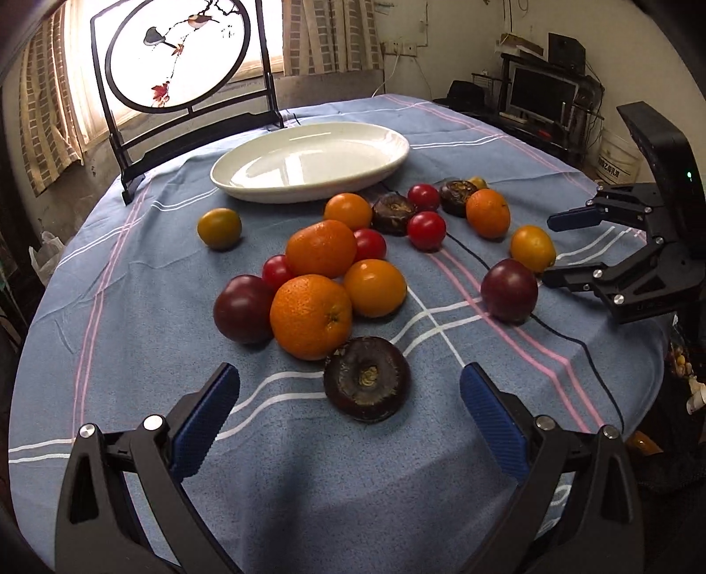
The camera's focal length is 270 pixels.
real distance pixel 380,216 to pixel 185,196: 29.4cm.
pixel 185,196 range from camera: 32.5cm.
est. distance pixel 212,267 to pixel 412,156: 29.5cm.
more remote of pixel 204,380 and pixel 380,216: Pixel 380,216.
